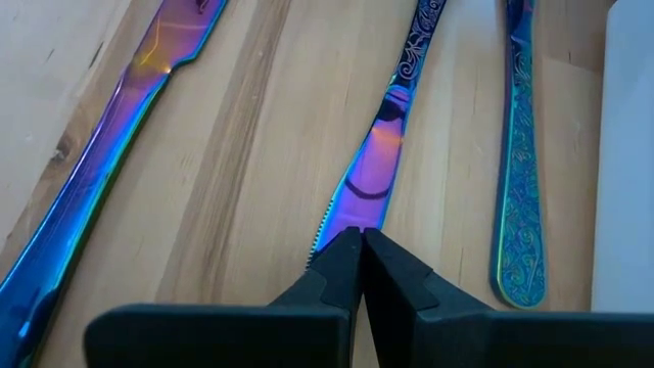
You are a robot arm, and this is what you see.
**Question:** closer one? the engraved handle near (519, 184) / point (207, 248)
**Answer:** Closer: point (207, 248)

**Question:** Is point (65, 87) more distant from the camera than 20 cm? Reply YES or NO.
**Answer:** NO

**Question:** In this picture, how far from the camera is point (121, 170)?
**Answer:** I'd estimate 4.0 in.

